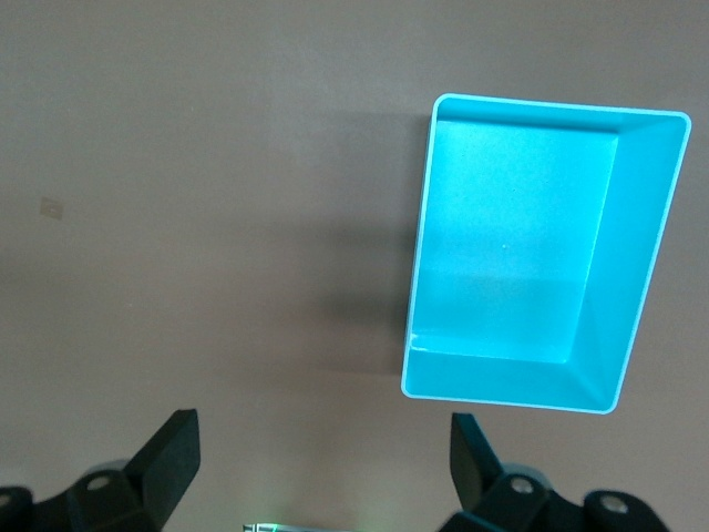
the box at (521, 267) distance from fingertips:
17 in
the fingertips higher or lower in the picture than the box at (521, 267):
lower
